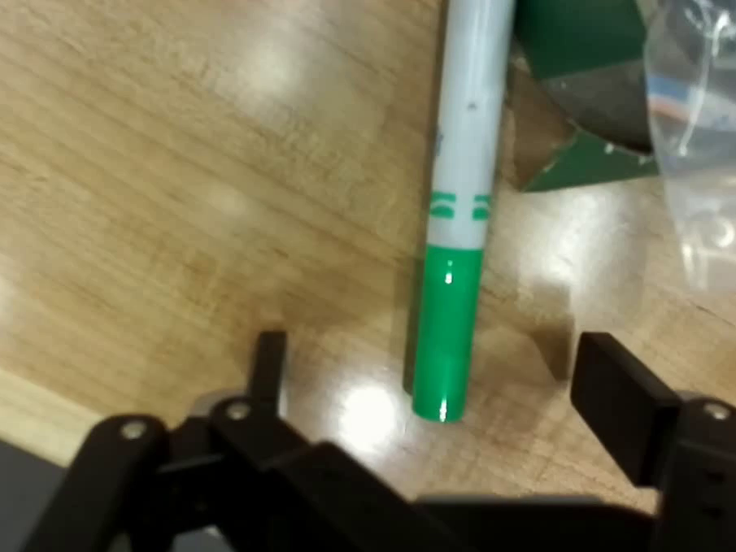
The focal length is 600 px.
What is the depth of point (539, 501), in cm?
9.5
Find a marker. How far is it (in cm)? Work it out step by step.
Location: (478, 33)
Edge pixels: (429, 205), (490, 212)
Size in the image = √((490 - 429)² + (212 - 205)²) = 61 px
Physical size ≈ 1.5 cm
Distance from the camera = focal length × physical size / size in the image = 600 × 1.5 / 61 = 14.8 cm
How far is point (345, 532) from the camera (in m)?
0.079
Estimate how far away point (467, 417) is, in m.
0.173
